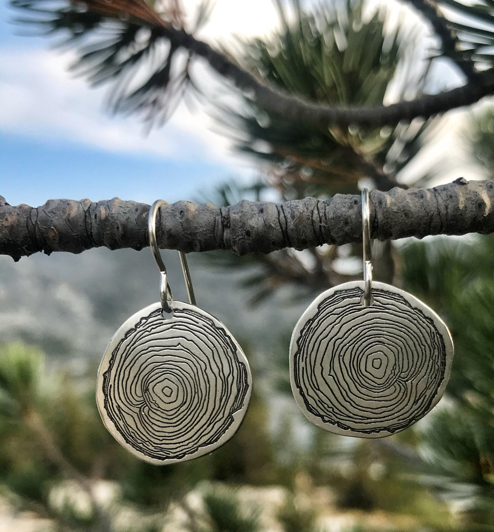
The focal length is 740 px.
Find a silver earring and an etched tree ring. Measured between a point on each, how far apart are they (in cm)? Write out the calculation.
Silver earring: at (173, 376), depth ≈ 9.7 cm
Etched tree ring: at (369, 360), depth ≈ 9.6 cm
Difference across the image ≈ 2.6 cm
Depth difference = 9.7 - 9.6 = 0.1 cm
Distance = √(difference across the image² + depth difference²) = √(2.6² + 0.1²) = 2.6 cm
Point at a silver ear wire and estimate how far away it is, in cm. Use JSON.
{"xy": [366, 249], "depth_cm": 8.9}
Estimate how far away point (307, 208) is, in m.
0.09
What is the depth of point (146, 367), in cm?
9.7
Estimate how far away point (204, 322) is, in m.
0.10
